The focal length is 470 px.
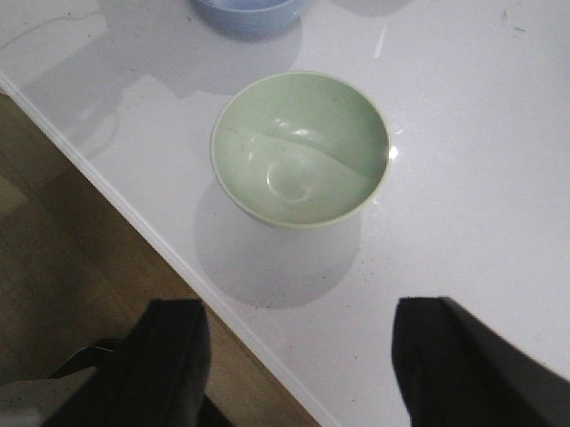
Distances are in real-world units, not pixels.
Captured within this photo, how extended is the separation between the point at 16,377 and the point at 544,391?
4.379 ft

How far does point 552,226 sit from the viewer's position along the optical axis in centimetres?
38.7

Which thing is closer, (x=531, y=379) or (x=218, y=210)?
(x=531, y=379)

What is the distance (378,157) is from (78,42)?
31.9 centimetres

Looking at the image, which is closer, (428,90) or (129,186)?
(129,186)

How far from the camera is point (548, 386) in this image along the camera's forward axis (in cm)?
7.6

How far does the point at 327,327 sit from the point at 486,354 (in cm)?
27.7

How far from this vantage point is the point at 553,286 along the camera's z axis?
367mm

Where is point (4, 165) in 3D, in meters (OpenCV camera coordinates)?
(-0.809, -0.140, 1.379)

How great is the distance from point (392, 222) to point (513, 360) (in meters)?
0.308

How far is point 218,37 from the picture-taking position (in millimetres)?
466

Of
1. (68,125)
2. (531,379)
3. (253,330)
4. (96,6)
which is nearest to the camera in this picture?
(531,379)

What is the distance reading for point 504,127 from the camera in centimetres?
42.5

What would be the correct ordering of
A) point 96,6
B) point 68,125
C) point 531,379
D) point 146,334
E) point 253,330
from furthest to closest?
1. point 96,6
2. point 68,125
3. point 253,330
4. point 146,334
5. point 531,379

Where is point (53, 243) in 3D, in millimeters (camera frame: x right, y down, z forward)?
(-625, 81, 1290)

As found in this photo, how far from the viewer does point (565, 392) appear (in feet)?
0.246

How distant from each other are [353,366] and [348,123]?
18.6cm

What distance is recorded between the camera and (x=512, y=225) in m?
0.388

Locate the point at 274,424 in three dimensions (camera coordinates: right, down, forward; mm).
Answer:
(-25, 502, 1137)

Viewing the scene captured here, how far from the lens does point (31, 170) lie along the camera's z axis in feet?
4.496

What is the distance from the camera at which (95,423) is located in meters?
0.075

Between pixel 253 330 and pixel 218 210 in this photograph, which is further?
pixel 218 210

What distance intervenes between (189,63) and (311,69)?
11.8cm
